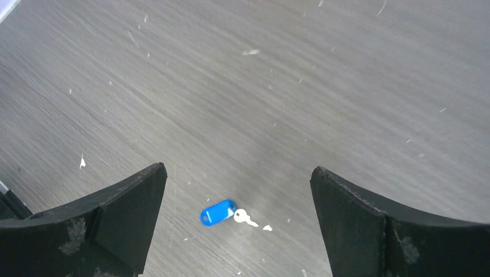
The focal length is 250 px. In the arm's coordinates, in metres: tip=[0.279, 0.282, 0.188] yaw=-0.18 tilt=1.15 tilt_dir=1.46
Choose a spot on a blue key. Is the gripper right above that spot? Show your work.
Blue key: pixel (220, 212)
Going straight down, the gripper lands at: (259, 191)
Gap right in the picture ≈ -0.049 m
Gap up in the picture ≈ -0.025 m
Picture right, in the arm's axes = (cos(yaw), sin(yaw)) = (cos(-0.18), sin(-0.18)) = (0.984, -0.179)
Picture up, in the arm's axes = (-sin(yaw), cos(yaw)) = (0.179, 0.984)
Move = gap right × picture right + gap up × picture up = -0.049 × (0.984, -0.179) + (-0.025) × (0.179, 0.984) = (-0.053, -0.016) m
Target = tip + move = (0.279, 0.282) + (-0.053, -0.016) = (0.226, 0.266) m
Distance to move = √((-0.053)² + (-0.016)²) = 0.055 m
Lined up (within 0.02 m)? 0.055 ≥ 0.02, so no
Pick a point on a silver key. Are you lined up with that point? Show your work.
Silver key: pixel (240, 216)
Going straight down, the gripper lands at: (259, 191)
Gap right in the picture ≈ -0.025 m
Gap up in the picture ≈ -0.031 m
Picture right, in the arm's axes = (cos(yaw), sin(yaw)) = (cos(-0.18), sin(-0.18)) = (0.984, -0.179)
Picture up, in the arm's axes = (-sin(yaw), cos(yaw)) = (0.179, 0.984)
Move = gap right × picture right + gap up × picture up = -0.025 × (0.984, -0.179) + (-0.031) × (0.179, 0.984) = (-0.030, -0.026) m
Target = tip + move = (0.279, 0.282) + (-0.030, -0.026) = (0.249, 0.256) m
Distance to move = √((-0.030)² + (-0.026)²) = 0.040 m
Lined up (within 0.02 m)? 0.040 ≥ 0.02, so no
